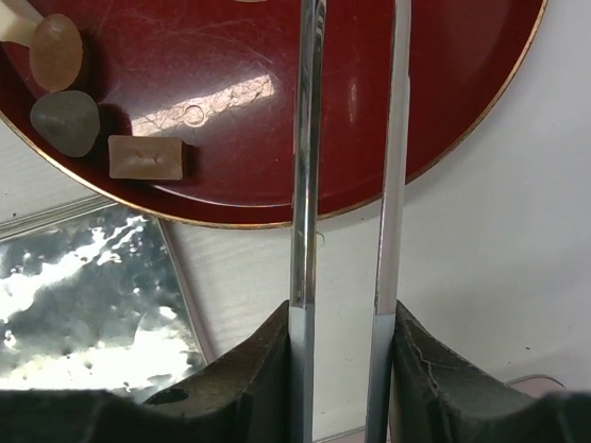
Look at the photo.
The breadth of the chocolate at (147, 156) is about 21 millimetres.
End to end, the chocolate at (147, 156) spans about 36 millimetres.
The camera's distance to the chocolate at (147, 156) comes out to 226 millimetres.
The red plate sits 238 millimetres from the camera.
